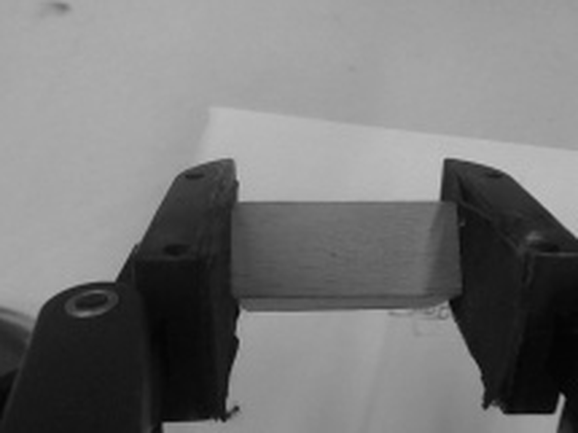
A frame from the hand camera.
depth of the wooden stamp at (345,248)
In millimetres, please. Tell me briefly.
98 millimeters from the camera.

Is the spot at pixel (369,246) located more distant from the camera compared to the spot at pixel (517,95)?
No

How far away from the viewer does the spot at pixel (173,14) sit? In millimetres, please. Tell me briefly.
Looks like 211 millimeters.

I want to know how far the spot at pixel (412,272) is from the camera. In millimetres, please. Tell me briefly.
97 millimeters from the camera.

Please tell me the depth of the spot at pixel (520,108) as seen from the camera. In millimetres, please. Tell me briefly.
Close to 179 millimeters.

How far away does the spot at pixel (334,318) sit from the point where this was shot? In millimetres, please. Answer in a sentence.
That's 161 millimeters.

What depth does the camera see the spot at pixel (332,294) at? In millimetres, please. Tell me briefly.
Around 96 millimeters.

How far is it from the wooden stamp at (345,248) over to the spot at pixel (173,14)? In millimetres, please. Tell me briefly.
Around 145 millimeters, point to point.

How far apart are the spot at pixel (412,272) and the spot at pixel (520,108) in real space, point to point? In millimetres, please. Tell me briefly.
Estimated: 106 millimeters.

